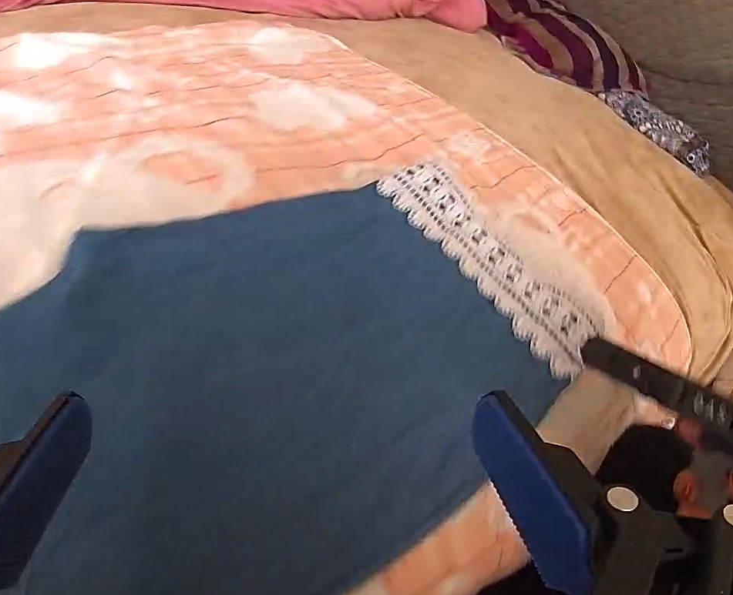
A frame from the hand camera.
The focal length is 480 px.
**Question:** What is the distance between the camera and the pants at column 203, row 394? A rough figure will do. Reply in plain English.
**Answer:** The depth is 209 millimetres.

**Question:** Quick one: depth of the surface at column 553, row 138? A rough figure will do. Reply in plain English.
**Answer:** Close to 629 millimetres.

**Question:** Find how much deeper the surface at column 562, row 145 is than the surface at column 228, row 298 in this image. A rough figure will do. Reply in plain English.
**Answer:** 371 millimetres farther.

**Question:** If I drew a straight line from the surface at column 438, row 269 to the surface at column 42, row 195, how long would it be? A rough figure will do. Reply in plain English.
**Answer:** My estimate is 283 millimetres.

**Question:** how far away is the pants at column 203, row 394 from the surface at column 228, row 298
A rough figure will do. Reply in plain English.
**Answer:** About 60 millimetres, straight-line.

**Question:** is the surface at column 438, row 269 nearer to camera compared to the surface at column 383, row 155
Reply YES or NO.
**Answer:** YES.

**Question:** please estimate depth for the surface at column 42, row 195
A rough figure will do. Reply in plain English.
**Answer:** 273 millimetres, roughly.

